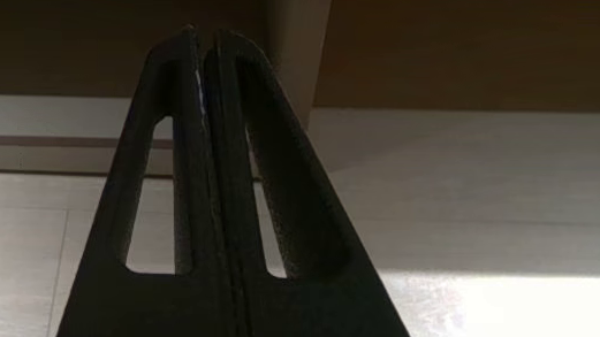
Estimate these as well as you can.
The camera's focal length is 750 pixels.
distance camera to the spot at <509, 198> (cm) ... 105
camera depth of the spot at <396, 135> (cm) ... 110
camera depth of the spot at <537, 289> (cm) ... 97
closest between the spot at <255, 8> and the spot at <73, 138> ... spot at <73, 138>
